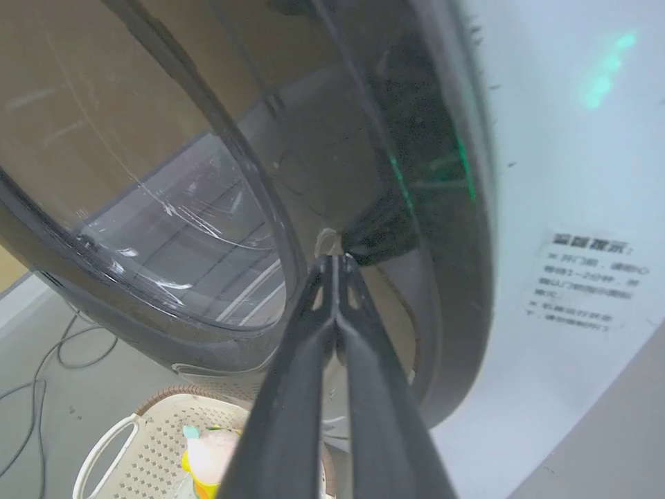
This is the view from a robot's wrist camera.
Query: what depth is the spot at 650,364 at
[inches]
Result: roughly 20.7 inches
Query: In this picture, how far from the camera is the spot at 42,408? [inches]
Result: roughly 26.9 inches
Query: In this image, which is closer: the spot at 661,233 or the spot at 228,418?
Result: the spot at 661,233
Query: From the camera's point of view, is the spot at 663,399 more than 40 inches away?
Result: no
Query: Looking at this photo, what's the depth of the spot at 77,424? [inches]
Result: roughly 25.5 inches
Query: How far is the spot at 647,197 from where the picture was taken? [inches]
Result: roughly 3.8 inches
